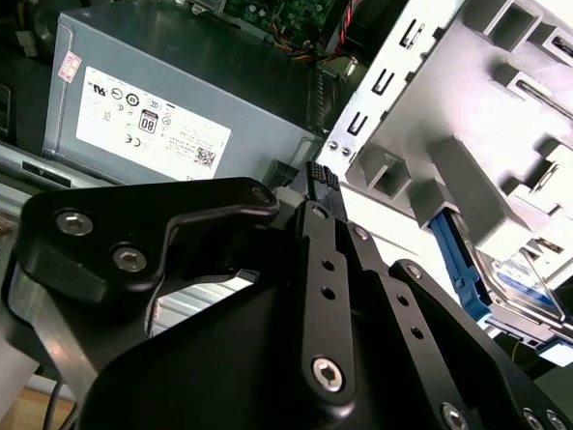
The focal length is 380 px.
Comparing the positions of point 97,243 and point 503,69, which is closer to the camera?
point 97,243

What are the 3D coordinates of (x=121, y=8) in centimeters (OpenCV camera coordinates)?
(-9.5, -11.9, 21.8)

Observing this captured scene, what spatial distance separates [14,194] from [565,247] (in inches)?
20.16

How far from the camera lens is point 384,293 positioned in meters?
0.094

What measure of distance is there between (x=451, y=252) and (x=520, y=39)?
0.169 meters

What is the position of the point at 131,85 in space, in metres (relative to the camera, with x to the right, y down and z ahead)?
(-0.078, -0.065, 0.193)

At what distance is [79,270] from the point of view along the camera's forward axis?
66 millimetres

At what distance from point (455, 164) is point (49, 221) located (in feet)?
1.059

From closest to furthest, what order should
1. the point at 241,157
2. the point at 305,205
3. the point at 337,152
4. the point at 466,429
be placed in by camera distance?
the point at 466,429, the point at 305,205, the point at 337,152, the point at 241,157

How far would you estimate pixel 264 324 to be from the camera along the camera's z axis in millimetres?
79

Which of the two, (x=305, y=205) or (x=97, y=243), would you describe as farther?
(x=305, y=205)

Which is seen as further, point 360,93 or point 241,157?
point 241,157

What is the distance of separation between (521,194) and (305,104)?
262 millimetres

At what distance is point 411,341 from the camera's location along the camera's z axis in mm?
80

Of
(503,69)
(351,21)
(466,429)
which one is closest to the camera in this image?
(466,429)

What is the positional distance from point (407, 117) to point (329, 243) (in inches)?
10.73

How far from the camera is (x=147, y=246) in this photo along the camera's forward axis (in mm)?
76

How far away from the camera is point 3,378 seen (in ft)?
1.256

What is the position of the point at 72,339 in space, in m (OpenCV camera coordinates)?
(-0.036, 0.021, 0.065)

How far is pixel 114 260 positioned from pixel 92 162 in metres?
0.173

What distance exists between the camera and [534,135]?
345 mm

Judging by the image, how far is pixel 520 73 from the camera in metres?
0.295

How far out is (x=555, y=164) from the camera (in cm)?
34.7
